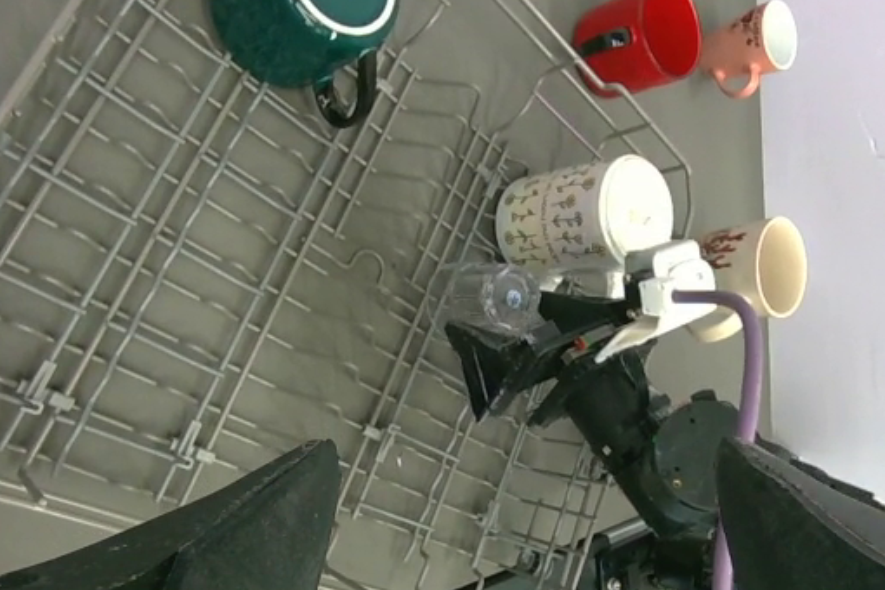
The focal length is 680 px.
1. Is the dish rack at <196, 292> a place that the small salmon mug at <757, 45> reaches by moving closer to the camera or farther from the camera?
closer
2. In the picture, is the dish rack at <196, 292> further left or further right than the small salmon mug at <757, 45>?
left
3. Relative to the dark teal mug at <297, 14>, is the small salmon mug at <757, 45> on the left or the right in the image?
right
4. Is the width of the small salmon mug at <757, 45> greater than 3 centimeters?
Yes
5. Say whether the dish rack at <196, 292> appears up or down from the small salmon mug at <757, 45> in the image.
down
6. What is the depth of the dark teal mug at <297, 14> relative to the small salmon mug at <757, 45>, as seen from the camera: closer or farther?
closer
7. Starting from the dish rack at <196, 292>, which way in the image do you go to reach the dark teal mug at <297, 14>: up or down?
up
